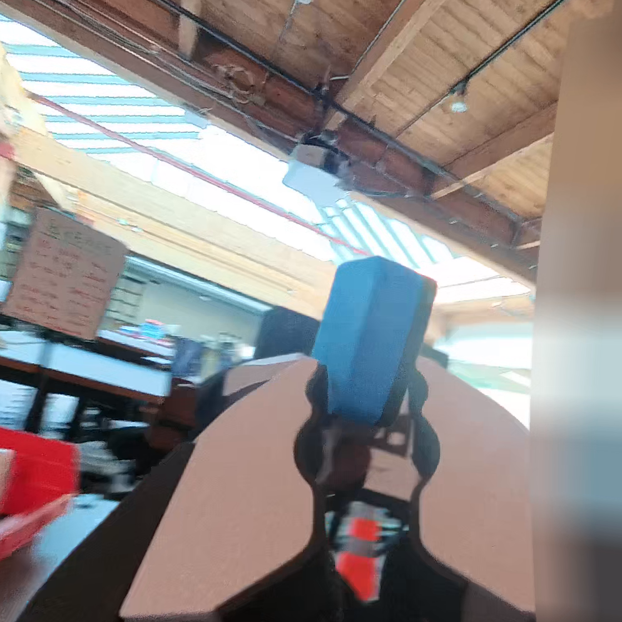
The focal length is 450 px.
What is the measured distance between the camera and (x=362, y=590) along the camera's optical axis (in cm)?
132.9

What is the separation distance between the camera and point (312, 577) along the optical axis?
0.065 m

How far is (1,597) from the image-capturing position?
15.13 inches

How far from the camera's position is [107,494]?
2385mm

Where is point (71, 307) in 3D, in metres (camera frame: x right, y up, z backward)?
(-0.690, -0.017, -1.469)

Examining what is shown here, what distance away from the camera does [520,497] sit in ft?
0.232

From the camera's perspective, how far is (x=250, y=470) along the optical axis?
0.275 ft

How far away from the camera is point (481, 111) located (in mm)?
3834

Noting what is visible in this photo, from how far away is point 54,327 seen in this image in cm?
144.9

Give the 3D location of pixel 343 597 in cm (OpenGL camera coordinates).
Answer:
(2.1, -18.5, -25.7)

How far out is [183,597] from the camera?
6.1 cm
